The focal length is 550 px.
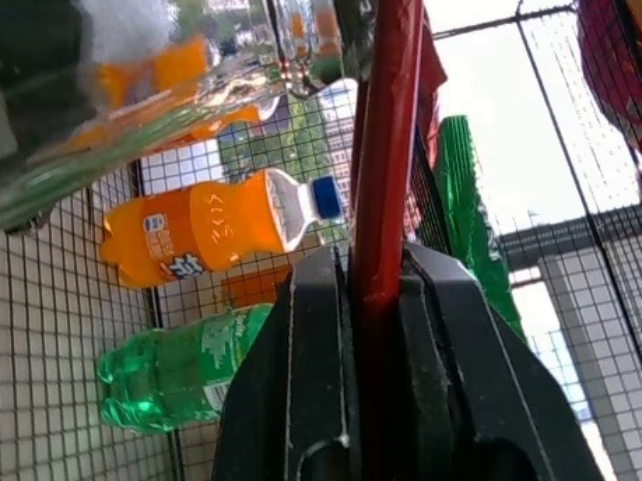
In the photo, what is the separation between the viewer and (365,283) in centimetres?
7.3

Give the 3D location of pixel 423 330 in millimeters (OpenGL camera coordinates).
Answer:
(13, -11, -70)

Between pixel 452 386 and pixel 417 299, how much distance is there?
0.044ft

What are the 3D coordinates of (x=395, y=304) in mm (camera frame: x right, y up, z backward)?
(10, -8, -74)

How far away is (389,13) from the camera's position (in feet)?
0.221

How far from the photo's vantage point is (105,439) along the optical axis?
39.4 cm

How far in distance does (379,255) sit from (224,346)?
324mm

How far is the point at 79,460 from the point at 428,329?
1.170ft

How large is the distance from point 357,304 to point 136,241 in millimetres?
397

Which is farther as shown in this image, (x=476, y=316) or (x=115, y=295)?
(x=115, y=295)

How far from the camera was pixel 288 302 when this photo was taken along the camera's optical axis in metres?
0.075

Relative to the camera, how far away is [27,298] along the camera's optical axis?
1.103 ft

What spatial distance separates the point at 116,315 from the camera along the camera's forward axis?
440 millimetres

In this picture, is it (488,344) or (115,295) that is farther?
(115,295)

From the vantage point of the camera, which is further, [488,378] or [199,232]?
[199,232]

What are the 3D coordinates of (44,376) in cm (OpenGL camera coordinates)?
(-17.1, -8.4, -33.9)

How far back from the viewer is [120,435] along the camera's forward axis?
41.5 cm

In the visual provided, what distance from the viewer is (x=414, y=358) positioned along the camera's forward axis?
67 mm

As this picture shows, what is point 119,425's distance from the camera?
0.406 meters
